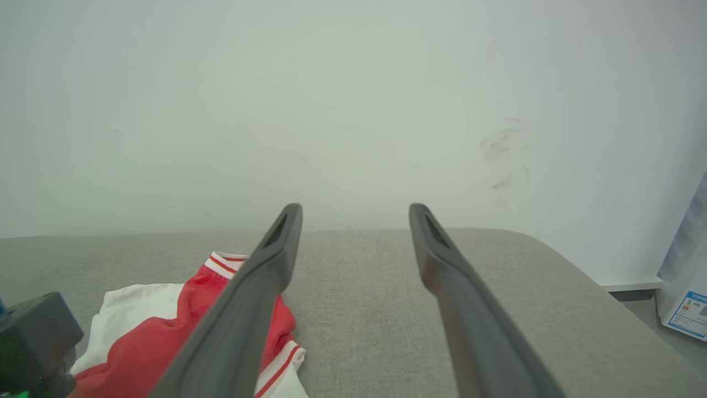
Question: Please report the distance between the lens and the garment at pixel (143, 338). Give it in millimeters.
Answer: Approx. 208 millimeters.

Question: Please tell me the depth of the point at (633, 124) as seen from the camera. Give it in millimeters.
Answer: Approx. 575 millimeters.

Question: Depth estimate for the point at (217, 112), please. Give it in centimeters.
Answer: Approx. 55.7 centimeters.

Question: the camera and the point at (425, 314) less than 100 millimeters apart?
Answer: No.

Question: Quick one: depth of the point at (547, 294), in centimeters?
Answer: Approx. 31.5 centimeters.

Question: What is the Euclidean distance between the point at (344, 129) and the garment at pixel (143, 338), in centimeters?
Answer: Approx. 47.2 centimeters.

